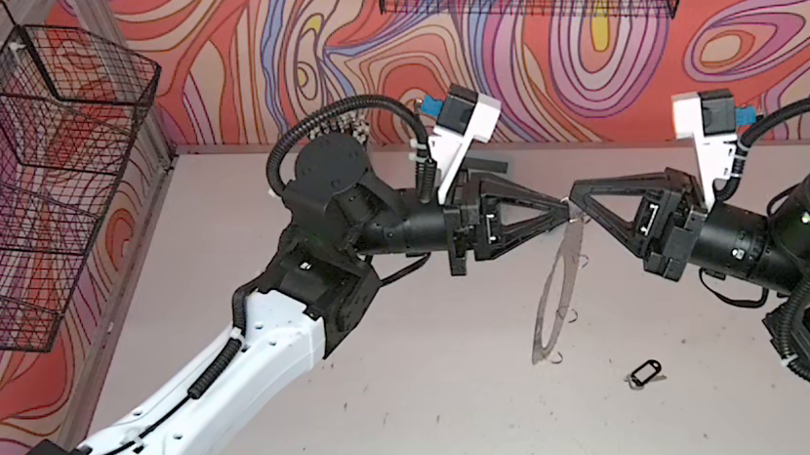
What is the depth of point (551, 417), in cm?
92.7
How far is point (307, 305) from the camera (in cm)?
55.5
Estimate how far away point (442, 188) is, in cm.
58.9
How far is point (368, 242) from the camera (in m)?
0.61
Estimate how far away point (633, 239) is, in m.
0.59
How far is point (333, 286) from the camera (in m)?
0.57
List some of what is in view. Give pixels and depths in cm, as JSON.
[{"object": "black key tag", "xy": [642, 375], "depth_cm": 96.3}]
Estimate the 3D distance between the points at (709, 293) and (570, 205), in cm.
14.2
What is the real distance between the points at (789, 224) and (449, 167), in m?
0.26
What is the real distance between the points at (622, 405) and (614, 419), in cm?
2.9
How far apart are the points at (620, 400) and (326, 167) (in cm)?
57.8
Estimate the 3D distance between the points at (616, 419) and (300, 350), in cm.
52.0
